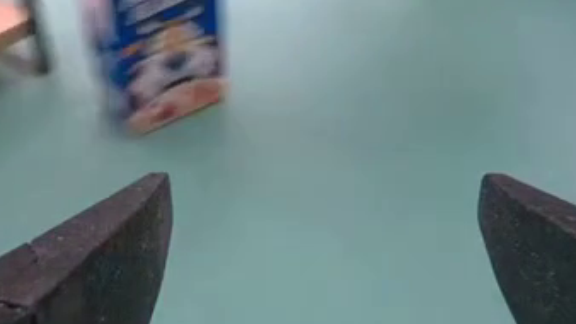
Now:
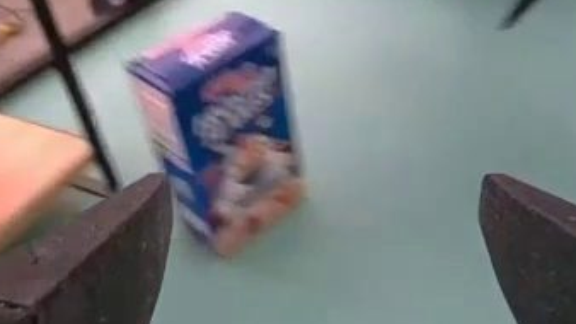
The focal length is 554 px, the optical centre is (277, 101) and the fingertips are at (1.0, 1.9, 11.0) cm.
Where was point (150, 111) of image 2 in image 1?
out of view
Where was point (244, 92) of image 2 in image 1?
out of view
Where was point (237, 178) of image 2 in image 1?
[160, 62]
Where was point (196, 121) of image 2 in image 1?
out of view
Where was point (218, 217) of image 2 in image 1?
[134, 97]
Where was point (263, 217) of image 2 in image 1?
[179, 106]
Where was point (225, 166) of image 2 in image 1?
[150, 47]
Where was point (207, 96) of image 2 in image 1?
out of view
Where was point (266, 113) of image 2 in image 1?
[195, 0]
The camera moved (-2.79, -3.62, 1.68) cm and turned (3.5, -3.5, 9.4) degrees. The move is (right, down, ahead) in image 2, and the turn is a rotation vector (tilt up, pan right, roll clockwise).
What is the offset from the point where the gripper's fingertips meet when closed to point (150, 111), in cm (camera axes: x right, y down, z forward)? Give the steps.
In image 1: out of view, so can't triangulate
Depth by eye ~ 28.9 cm
Right of the camera = (x - centre x) * depth / focal length = (150 - 277) * 28.9 / 554 = -6.6 cm
Down from the camera = (y - centre y) * depth / focal length = (111 - 101) * 28.9 / 554 = 0.5 cm
From the fingertips = (right, down, depth) - fingertips = (-6.6, 0.5, 28.9) - (1.0, 1.9, 11.0) = (-7.6, -1.4, 17.9) cm
If I closed now, would that point be between the fingertips? no
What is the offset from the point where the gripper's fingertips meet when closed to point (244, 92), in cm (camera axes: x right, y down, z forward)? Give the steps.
In image 1: out of view, so can't triangulate
Depth by eye ~ 28.9 cm
Right of the camera = (x - centre x) * depth / focal length = (244 - 277) * 28.9 / 554 = -1.7 cm
Down from the camera = (y - centre y) * depth / focal length = (92 - 101) * 28.9 / 554 = -0.5 cm
From the fingertips = (right, down, depth) - fingertips = (-1.7, -0.5, 28.9) - (1.0, 1.9, 11.0) = (-2.7, -2.4, 17.9) cm
If I closed now, would that point be between the fingertips? no
